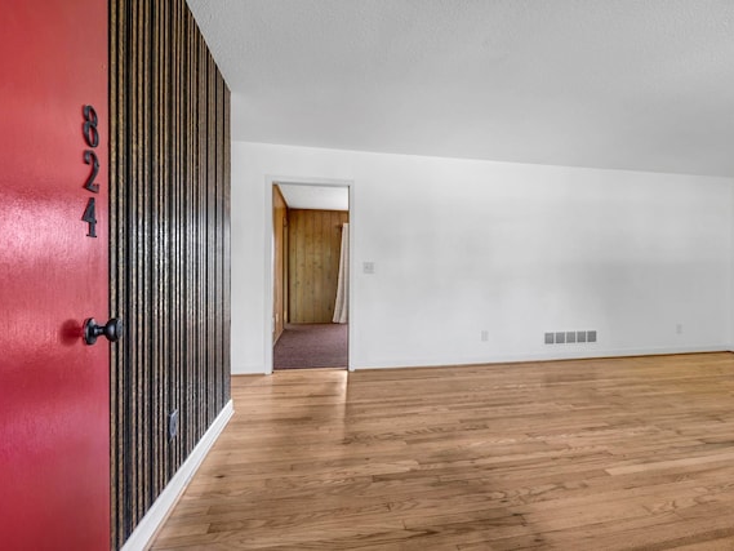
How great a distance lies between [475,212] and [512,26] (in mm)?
2178

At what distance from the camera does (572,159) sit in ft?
11.7

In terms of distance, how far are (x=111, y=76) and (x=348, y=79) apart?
1482mm

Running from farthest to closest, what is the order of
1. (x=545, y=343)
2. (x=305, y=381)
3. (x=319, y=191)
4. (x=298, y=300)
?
1. (x=298, y=300)
2. (x=319, y=191)
3. (x=545, y=343)
4. (x=305, y=381)

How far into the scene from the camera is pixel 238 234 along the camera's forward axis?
11.2 ft

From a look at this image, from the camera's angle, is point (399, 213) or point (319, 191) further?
point (319, 191)

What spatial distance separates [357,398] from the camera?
2.73 metres

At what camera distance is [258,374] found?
338cm

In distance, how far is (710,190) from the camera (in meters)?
4.07

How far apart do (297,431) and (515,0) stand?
2684mm

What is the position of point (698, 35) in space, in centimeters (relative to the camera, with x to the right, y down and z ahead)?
(179, -130, 165)

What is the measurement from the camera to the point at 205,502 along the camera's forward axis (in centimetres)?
152

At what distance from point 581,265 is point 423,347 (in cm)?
223

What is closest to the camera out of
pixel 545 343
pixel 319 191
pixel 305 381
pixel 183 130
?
pixel 183 130

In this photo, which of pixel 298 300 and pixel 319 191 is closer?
pixel 319 191

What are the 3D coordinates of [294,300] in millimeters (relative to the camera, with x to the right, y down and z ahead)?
(-1454, 502, 6770)

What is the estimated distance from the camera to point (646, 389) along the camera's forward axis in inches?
110

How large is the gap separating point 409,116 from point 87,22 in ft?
7.11

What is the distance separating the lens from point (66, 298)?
0.90 metres

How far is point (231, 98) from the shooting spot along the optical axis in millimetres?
2524

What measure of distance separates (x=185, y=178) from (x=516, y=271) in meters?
3.44

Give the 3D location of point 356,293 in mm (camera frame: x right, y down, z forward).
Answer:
(-98, 195, 3522)
